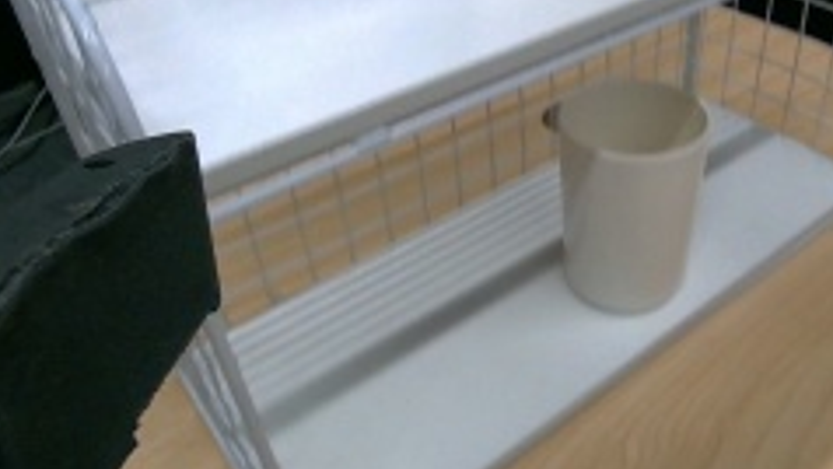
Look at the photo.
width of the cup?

roughly 6.2 cm

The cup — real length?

About 11.9 cm.

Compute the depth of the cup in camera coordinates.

The cup sits about 34.1 cm away.

